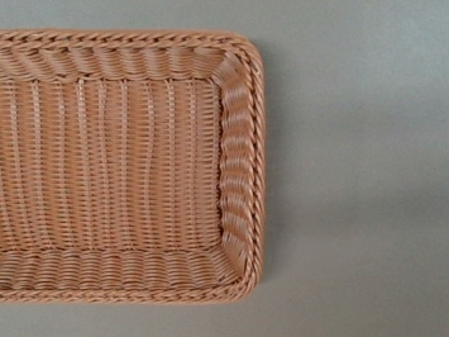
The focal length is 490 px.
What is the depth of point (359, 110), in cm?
49.3
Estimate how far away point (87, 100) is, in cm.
47.8
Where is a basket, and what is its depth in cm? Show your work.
Location: (58, 165)
Opposite edges: (63, 31), (63, 300)
Span in the image = 300 - 31 = 269 px
True span ~ 24.5 cm
Depth = focal length * true span / span in the image = 490 * 24.5 / 269 = 44.6 cm
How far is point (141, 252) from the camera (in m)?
0.519
